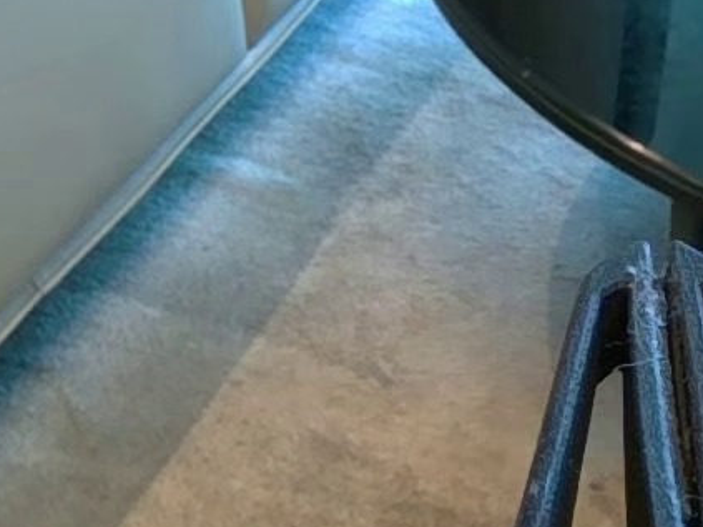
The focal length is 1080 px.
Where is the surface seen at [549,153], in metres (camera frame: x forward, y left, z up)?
(1.273, -0.235, 0.129)

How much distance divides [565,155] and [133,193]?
0.486 meters

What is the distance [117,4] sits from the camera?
99.7 centimetres

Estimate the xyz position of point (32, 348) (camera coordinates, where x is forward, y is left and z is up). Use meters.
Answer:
(1.144, 0.305, -0.086)

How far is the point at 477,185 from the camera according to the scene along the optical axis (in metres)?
1.249

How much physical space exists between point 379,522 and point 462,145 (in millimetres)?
529

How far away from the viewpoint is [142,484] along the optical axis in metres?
1.002

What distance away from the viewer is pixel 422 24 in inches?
58.57

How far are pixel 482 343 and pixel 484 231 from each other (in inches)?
6.48

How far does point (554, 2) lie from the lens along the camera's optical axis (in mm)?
703

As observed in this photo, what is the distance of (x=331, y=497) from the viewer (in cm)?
96.3

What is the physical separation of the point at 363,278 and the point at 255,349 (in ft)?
0.455

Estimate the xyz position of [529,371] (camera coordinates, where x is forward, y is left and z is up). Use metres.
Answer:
(1.031, -0.172, -0.104)

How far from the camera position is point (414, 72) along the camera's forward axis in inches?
55.88

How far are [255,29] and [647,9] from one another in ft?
2.103

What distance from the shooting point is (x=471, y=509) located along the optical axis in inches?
36.77

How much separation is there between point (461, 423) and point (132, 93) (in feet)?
1.390

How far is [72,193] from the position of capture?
100.4 centimetres
